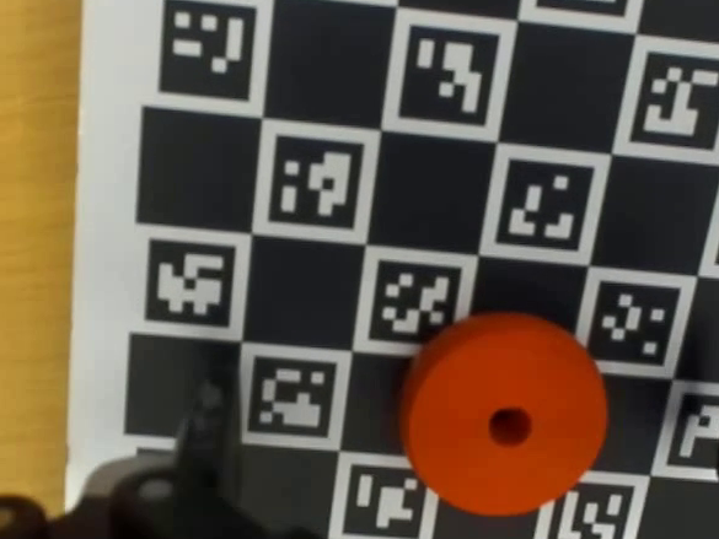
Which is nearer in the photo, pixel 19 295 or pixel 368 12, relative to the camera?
pixel 368 12

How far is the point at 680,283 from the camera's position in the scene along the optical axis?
0.540 ft

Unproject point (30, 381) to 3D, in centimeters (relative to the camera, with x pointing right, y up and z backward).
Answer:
(-6.4, -2.2, -17.1)

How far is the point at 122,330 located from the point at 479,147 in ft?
0.230

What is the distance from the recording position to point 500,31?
0.149 metres

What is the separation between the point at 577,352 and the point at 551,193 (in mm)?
28

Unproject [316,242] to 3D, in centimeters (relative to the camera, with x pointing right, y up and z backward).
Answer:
(-0.8, 0.5, -15.7)

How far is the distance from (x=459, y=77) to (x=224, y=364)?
0.062 metres

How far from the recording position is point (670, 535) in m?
0.179

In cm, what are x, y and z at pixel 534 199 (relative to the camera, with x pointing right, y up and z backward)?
(3.0, 1.2, -15.8)

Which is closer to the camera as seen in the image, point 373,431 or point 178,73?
point 178,73

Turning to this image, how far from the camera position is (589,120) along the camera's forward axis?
0.508ft

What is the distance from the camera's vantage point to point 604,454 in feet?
0.568

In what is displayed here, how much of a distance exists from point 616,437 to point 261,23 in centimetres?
10.0

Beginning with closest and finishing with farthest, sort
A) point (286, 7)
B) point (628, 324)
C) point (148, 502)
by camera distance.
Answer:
point (148, 502), point (286, 7), point (628, 324)

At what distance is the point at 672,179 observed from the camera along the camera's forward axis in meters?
0.159

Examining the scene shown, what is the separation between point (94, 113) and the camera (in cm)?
14.7

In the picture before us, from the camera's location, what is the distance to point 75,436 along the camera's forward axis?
163 mm

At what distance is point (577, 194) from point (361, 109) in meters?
0.040

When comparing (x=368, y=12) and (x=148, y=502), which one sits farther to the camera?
(x=368, y=12)

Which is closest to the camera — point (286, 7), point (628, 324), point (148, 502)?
point (148, 502)

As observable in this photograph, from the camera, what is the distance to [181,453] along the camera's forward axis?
125 millimetres

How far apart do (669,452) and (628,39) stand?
0.254ft
